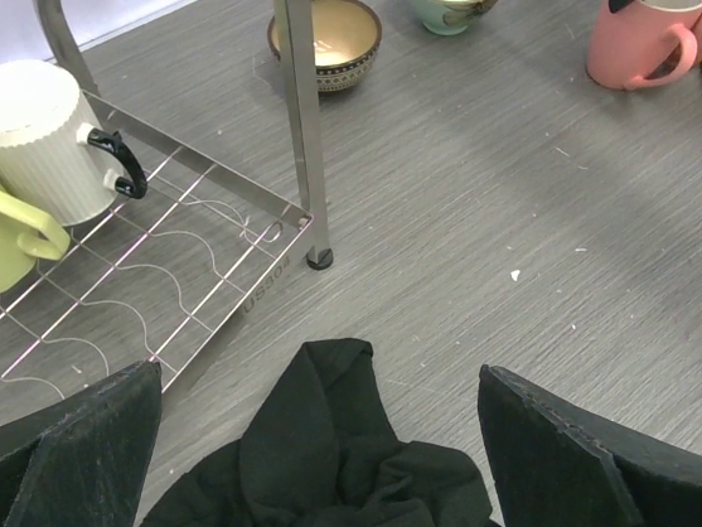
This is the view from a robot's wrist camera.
[request] To centre the white mug in the next shot, should the wrist yaw right or left?
[reply] left
[request] Would you disagree or agree that, from the camera's view, the white mug is not on the gripper's right?
[reply] agree
